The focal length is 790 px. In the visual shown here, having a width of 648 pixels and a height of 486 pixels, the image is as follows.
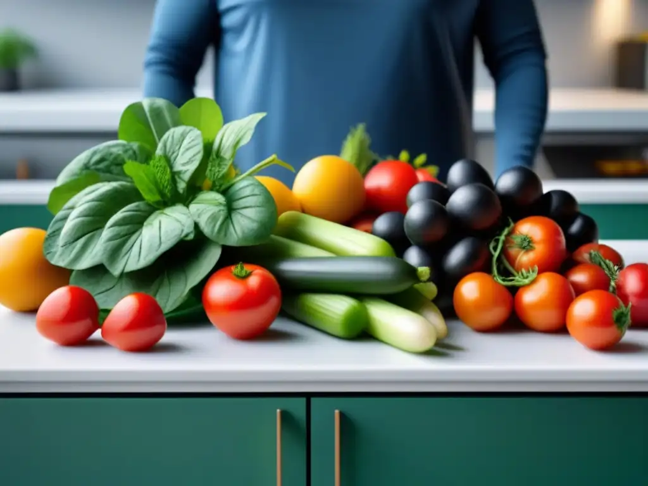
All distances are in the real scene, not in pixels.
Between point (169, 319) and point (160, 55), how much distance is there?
87cm

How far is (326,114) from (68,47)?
1.82 m

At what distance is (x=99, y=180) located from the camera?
3.15 feet

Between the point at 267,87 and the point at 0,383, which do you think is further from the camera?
the point at 267,87

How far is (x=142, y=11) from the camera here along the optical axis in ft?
10.1

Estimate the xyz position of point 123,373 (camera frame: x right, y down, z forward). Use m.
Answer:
(-0.19, 0.12, 0.74)

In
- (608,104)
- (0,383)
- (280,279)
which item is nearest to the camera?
(0,383)

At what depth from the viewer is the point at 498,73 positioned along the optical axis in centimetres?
171

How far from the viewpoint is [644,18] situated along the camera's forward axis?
3.06 m

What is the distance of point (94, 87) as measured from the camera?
314cm

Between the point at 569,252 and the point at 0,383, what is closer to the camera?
the point at 0,383

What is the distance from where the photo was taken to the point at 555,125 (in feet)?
8.31

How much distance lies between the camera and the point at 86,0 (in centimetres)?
307

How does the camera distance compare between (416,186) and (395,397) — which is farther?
(416,186)

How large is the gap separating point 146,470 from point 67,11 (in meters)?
2.71

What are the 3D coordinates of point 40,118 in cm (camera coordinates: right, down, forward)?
(-92, -40, 258)

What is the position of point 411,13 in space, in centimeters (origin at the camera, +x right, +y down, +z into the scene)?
(18, -47, 161)

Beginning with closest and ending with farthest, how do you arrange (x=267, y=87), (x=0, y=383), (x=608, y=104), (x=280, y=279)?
(x=0, y=383) < (x=280, y=279) < (x=267, y=87) < (x=608, y=104)

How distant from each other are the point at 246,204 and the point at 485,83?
7.87 ft

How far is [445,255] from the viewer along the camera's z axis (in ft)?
2.88

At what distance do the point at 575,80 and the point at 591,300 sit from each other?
251cm

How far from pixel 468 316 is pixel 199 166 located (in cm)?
35

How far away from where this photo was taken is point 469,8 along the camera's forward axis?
164cm
